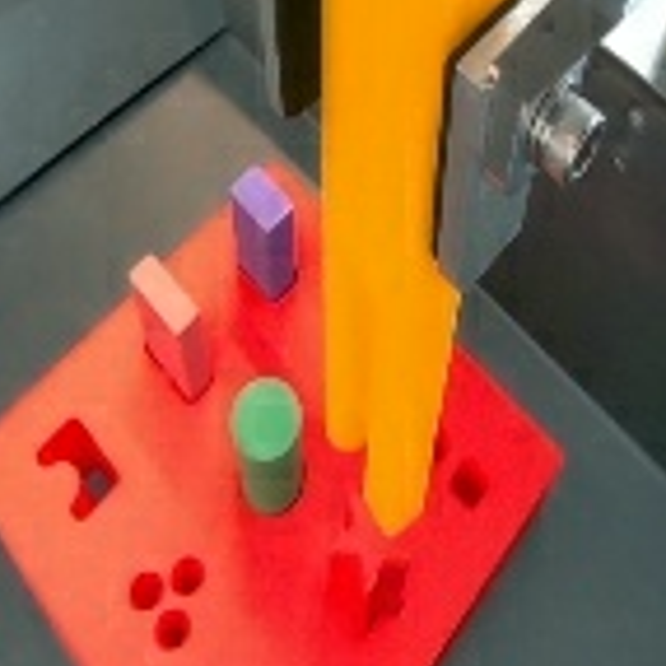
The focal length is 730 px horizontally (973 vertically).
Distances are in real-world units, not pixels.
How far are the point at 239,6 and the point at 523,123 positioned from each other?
0.51 meters

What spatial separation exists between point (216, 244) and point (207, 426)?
0.303 feet

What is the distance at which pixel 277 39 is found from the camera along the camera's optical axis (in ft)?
0.46

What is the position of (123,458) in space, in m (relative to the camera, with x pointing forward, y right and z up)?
(0.389, -0.110, -0.049)

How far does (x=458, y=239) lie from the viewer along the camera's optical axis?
0.421 ft

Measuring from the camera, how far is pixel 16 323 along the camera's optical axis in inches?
18.84

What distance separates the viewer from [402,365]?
0.556 feet

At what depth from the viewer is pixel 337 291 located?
183 mm

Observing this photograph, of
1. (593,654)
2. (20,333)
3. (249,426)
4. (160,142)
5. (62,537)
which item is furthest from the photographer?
(160,142)

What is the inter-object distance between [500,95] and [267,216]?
0.29 meters

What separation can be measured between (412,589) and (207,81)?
0.35 meters

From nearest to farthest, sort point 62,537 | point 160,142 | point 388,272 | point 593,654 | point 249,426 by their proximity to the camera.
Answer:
point 388,272, point 249,426, point 62,537, point 593,654, point 160,142

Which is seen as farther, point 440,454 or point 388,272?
point 440,454

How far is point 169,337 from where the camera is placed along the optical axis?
372 mm

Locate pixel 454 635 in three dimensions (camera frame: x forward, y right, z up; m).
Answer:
(0.371, 0.062, -0.115)

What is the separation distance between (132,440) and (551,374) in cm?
26.2

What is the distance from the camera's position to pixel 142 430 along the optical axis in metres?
0.40

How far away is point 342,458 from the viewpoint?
38.9 centimetres

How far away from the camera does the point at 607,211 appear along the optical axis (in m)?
0.41

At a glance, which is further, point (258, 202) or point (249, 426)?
point (258, 202)

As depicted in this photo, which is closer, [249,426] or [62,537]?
[249,426]

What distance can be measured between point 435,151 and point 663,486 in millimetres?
375

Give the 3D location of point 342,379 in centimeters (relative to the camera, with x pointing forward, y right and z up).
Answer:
(20.7, 0.3, -1.0)
